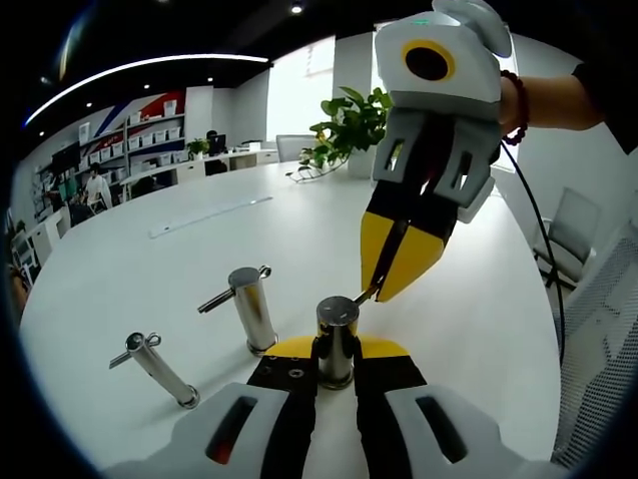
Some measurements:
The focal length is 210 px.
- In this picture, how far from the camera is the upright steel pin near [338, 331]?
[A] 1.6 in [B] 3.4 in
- [B] 3.4 in
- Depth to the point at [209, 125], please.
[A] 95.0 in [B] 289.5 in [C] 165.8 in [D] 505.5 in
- [C] 165.8 in
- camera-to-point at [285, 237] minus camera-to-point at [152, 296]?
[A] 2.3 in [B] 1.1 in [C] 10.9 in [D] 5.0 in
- [D] 5.0 in
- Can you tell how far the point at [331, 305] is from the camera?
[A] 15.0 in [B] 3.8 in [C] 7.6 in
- [B] 3.8 in
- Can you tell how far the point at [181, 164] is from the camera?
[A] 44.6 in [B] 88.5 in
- [B] 88.5 in
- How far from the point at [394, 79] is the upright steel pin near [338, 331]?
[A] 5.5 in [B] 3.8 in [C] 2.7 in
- [A] 5.5 in
